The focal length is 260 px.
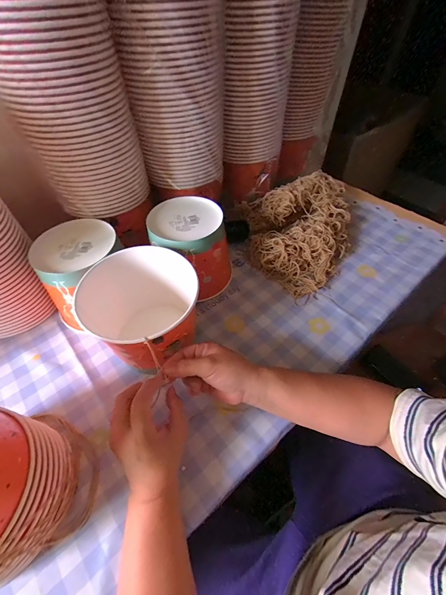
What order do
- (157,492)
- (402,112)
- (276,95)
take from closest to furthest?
1. (157,492)
2. (276,95)
3. (402,112)

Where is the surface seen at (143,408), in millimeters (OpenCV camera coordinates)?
(-84, 117, 279)

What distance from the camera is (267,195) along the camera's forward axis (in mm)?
627

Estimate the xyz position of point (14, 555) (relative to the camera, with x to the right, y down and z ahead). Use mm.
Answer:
(-198, 245, 252)

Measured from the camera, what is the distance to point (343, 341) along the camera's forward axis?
0.454 m

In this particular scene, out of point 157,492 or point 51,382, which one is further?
point 51,382

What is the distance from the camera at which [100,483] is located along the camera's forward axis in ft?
1.086

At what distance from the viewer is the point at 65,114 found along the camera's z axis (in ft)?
1.132

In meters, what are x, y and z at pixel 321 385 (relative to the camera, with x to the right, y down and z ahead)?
(0.128, 0.113, 0.342)

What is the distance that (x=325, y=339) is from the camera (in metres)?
0.457

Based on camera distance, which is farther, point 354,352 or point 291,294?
point 291,294

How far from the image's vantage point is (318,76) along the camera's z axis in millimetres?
581

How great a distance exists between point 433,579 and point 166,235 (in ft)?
1.567

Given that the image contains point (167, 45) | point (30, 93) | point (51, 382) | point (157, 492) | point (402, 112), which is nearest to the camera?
point (157, 492)

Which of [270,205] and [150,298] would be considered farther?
[270,205]

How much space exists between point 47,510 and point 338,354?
0.433 m

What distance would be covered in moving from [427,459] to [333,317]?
242 mm

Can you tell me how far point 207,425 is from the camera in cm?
36.8

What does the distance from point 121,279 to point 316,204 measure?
1.510ft

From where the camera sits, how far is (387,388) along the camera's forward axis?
36.3 cm

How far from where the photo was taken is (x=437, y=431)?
28.5cm

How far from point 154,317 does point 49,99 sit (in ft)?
1.094

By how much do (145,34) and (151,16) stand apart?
0.066ft
